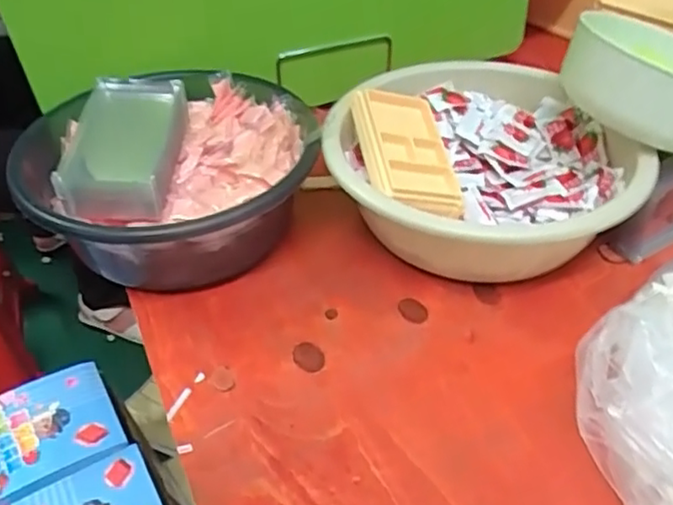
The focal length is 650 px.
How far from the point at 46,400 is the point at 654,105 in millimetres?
743

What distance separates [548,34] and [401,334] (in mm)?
672

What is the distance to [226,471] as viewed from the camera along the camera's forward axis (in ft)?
1.462

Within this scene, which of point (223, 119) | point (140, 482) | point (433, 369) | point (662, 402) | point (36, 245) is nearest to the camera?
point (662, 402)

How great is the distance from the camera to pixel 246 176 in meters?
0.589

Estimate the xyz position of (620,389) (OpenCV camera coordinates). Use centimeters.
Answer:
(16.3, 7.9, 37.0)

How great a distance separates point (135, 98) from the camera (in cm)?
61.5

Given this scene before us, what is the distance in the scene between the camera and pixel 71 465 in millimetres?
744

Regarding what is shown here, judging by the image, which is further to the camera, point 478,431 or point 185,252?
point 185,252

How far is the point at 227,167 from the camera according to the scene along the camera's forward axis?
60.0cm

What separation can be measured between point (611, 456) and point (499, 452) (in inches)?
3.40

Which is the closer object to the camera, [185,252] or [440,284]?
[185,252]

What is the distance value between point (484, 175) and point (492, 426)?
0.248m

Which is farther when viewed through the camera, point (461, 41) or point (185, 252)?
point (461, 41)

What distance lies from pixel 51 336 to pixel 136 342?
7.68 inches

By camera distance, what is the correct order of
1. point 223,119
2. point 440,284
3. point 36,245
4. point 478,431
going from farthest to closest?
point 36,245, point 223,119, point 440,284, point 478,431

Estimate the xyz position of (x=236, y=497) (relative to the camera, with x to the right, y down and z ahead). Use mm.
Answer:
(-66, 162, 430)

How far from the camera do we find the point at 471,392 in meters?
0.492

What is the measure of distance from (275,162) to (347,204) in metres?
0.121

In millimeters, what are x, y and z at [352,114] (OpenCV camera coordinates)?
(15, -133, 617)

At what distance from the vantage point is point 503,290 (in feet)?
1.870

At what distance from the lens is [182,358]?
0.517m

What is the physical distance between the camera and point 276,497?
1.407ft
